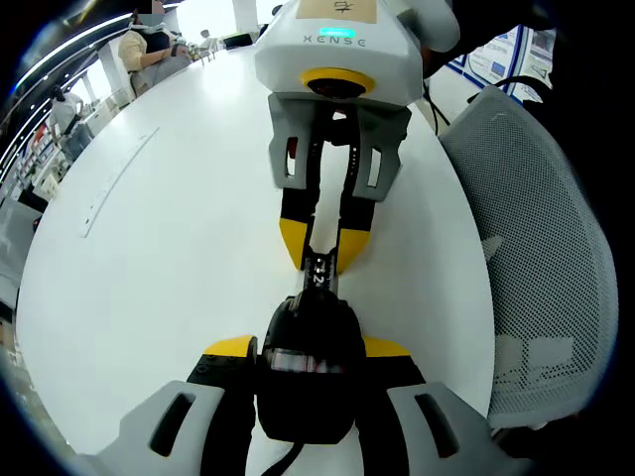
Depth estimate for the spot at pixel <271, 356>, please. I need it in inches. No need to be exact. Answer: Roughly 3in.
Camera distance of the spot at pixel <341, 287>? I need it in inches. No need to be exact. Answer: Roughly 7in.
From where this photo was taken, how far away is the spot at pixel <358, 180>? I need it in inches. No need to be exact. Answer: Roughly 5in.
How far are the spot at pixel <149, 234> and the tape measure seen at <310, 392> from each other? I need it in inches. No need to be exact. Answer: Roughly 10in.
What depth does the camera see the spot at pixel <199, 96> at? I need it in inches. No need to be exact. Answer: Roughly 16in.
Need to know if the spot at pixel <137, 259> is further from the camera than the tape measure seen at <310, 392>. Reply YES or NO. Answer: YES.
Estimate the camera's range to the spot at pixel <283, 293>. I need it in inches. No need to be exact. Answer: Roughly 7in.
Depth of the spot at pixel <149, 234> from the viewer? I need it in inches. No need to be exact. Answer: Roughly 8in.
